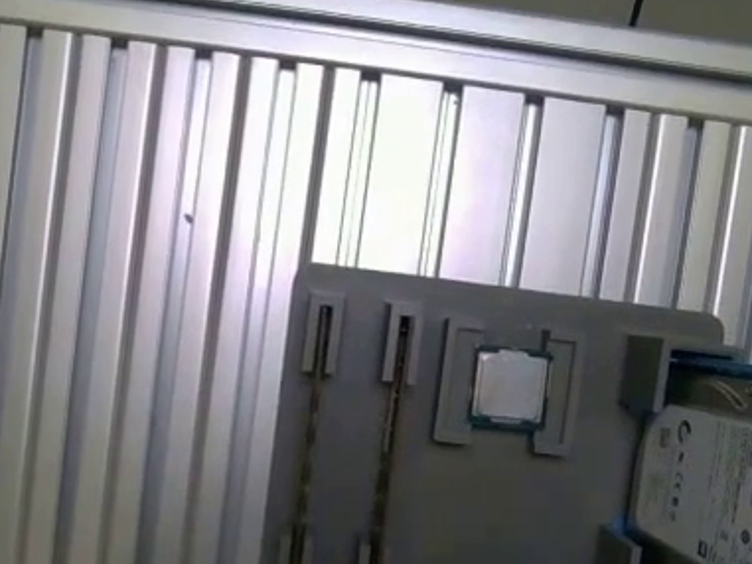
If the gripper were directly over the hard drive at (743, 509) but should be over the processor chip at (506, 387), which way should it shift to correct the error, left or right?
left
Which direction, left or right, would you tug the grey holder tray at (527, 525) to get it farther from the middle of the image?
right
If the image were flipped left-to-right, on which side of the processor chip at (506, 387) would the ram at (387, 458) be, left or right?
right
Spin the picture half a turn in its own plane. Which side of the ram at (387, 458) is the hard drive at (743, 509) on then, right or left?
left
